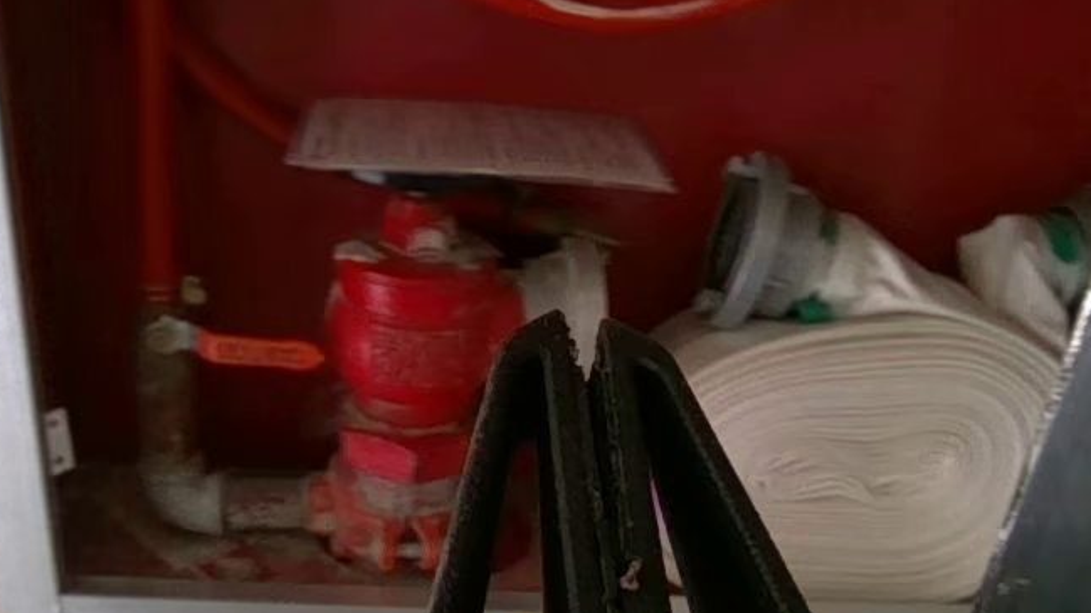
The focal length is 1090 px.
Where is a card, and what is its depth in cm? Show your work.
Location: (479, 143)
Edge pixels: (296, 130), (653, 153)
Span in pixels = √((653 - 296)² + (153 - 130)²) = 358 px
True span ≈ 18.2 cm
Distance from the camera = focal length · true span / span in pixels = 1090 · 18.2 / 358 = 55.4 cm
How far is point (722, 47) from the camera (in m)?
0.638
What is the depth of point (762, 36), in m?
0.635
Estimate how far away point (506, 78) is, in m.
0.638
